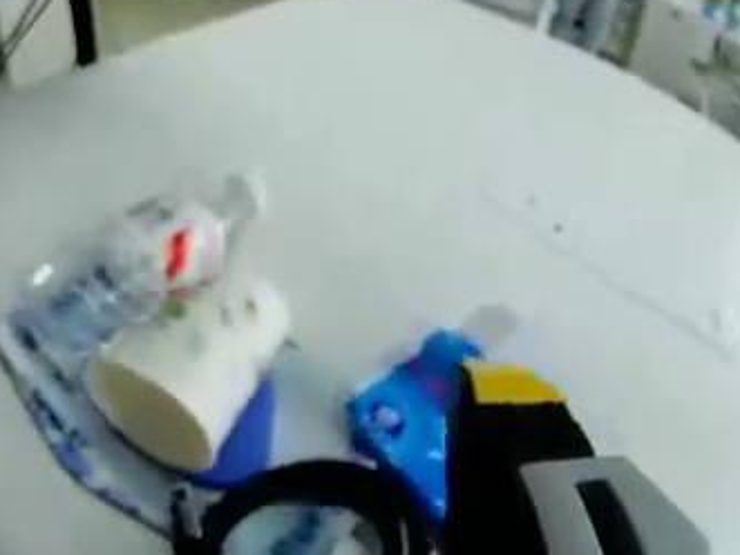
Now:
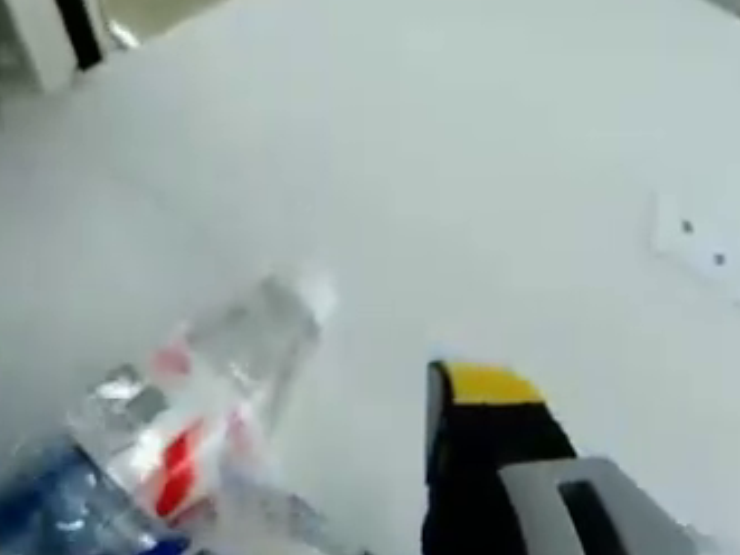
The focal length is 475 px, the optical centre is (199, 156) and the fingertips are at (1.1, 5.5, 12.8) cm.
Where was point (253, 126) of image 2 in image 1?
[224, 112]
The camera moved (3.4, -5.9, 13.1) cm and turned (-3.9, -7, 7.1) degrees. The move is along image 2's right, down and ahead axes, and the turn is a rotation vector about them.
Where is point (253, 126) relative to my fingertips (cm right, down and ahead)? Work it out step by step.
Same point in image 1: (224, 112)
Lens distortion: small
Corrected for the turn = (224, 112) rotated by (3.9, 7, -7.1) degrees = (275, 72)
Shift in y = 72 - 126 = -54 px
Pixels from centre = 72 - 156 = -84 px
Depth = (focal length × move down - pixels from centre × move ahead) / shift = (475 × (-5.9) - (-84) × 13.1) / (-54) = (-2802.5 - (-1100.4)) / (-54) = -1702.1 / (-54) = 31.5 cm
Right of the camera = (x - centre x) × depth / focal length = (253 - 199) × 31.5 / 475 = 3.6 cm
Down from the camera = (y - centre y) × depth / focal length = (126 - 156) × 31.5 / 475 = -2.0 cm
From the fingertips = (right, down, depth) - fingertips = (3.6, -2.0, 31.5) - (1.1, 5.5, 12.8) = (2.5, -7.5, 18.7) cm
If I closed now, would that point be between the fingertips? no
